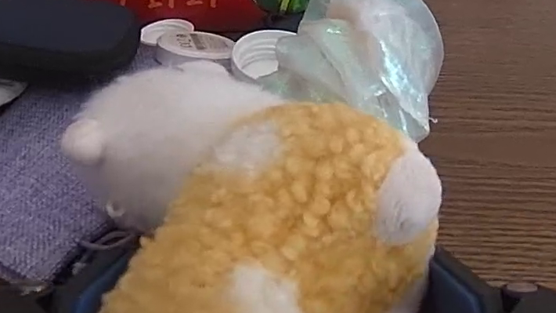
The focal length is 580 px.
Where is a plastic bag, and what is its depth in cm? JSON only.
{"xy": [366, 47], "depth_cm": 18.3}
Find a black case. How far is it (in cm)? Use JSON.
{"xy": [31, 37], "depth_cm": 22.4}
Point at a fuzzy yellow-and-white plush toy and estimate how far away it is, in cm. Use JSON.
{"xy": [292, 220], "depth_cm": 11.2}
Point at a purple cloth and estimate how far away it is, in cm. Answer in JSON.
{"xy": [9, 203], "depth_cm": 19.2}
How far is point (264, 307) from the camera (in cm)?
9.7
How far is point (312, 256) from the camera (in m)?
0.110
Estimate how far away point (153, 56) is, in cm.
26.7
